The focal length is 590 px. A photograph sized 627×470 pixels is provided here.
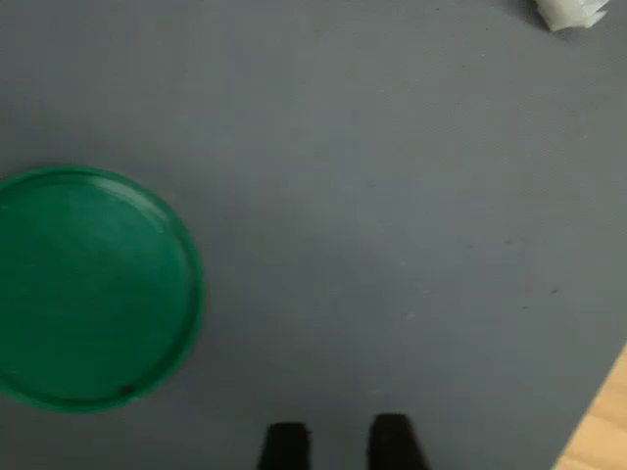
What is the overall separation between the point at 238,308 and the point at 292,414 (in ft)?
0.154

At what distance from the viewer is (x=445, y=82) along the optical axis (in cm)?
21.1

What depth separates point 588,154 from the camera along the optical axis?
21.9 centimetres

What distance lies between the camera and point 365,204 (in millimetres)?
216

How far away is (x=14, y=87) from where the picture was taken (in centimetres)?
20.0

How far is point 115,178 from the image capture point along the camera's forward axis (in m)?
0.204

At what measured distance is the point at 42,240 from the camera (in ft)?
0.675

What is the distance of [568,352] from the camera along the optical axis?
0.764 ft

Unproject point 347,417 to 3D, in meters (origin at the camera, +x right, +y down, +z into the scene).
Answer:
(0.013, 0.070, 0.231)

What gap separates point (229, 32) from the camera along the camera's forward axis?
20.2 centimetres

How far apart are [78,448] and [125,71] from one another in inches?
5.47

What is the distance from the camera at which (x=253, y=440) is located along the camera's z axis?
0.753 ft

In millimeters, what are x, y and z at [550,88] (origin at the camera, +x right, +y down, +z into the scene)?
(84, -53, 214)

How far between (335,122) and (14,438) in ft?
0.542

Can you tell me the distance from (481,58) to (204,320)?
0.448 ft

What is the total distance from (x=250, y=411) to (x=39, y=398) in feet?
0.247

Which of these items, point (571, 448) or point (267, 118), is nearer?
point (267, 118)

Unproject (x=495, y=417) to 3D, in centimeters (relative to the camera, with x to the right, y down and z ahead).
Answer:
(7.1, 7.1, 23.6)

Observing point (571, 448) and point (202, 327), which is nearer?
point (202, 327)

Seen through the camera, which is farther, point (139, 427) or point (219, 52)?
point (139, 427)

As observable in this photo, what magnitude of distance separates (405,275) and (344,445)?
0.233ft
